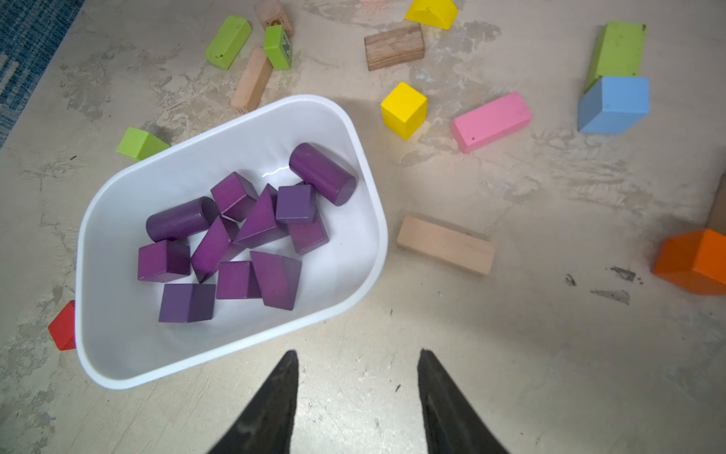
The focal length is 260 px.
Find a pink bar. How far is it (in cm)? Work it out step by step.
Position in the image: (500, 117)
Opposite edges: (483, 105), (498, 138)
Size in pixels = sqrt((498 - 483)^2 + (138 - 105)^2) = 36 px
True size: about 3.2 cm
Distance from the camera = focal length * true size / size in pixels = 260 * 3.2 / 36 = 23.1 cm
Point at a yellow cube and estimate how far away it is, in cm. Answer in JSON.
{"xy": [404, 104], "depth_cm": 23.2}
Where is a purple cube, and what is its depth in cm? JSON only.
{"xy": [187, 300], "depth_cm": 22.4}
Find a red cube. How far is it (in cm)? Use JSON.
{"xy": [61, 328], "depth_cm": 24.0}
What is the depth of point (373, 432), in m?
0.201
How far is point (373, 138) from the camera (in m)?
0.264
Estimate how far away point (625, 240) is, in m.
0.201
